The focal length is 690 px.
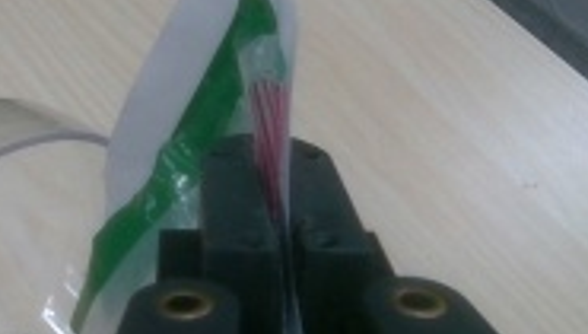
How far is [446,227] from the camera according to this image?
37.3 centimetres

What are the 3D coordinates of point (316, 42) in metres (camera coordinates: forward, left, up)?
(0.426, -0.012, 0.076)

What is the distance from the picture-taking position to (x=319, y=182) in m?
0.097

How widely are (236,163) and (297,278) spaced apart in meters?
0.028

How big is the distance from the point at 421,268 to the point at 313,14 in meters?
0.177

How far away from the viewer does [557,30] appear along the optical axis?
5.680 ft

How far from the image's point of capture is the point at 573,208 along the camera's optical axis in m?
0.410

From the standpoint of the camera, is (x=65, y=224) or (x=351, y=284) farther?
(x=65, y=224)

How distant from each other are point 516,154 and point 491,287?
96 mm

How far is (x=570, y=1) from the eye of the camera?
1809mm

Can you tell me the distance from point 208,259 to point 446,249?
299 mm

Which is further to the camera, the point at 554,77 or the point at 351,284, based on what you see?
the point at 554,77

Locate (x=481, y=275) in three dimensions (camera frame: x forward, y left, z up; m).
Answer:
(0.362, -0.091, -0.053)

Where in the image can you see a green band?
(205,128)

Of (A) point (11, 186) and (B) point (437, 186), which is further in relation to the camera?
(B) point (437, 186)

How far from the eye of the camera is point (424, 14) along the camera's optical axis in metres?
0.474

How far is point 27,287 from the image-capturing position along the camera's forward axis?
28.3cm

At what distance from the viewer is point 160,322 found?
67mm
